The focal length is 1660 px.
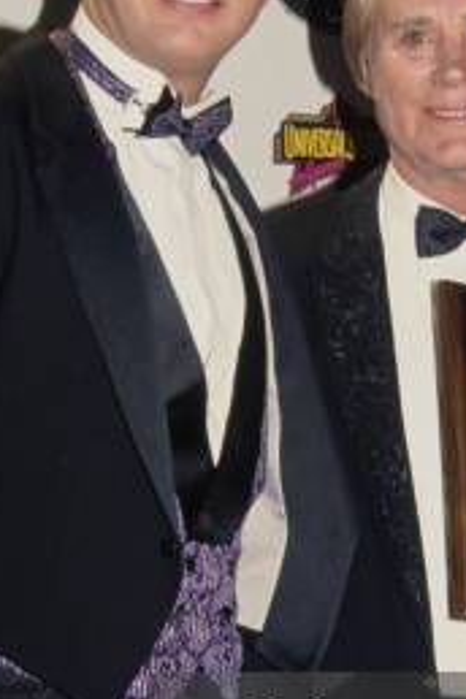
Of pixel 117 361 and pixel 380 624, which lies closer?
pixel 117 361

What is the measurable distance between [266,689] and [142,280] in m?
0.50

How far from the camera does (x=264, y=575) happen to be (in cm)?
185

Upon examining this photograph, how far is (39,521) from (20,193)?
1.04ft

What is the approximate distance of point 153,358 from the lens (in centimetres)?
161

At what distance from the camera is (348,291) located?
6.68ft

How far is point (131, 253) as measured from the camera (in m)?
1.64

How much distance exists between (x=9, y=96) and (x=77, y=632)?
544 mm

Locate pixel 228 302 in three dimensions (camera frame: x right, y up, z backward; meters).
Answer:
(0.00, 0.05, -1.82)

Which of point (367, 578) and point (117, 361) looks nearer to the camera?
point (117, 361)

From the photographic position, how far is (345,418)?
1.96 m

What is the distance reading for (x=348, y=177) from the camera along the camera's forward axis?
2774mm

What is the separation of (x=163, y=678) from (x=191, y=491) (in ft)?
0.62

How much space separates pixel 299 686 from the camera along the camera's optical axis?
6.10 feet

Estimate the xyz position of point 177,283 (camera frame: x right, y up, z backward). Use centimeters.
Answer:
(-6, 7, -175)

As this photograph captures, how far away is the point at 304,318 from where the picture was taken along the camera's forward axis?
1.99 meters

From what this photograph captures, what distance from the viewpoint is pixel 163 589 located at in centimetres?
159

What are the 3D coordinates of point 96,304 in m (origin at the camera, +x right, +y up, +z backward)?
(-0.13, 0.04, -1.61)

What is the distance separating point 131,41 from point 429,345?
52 cm

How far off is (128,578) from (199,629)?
130 mm
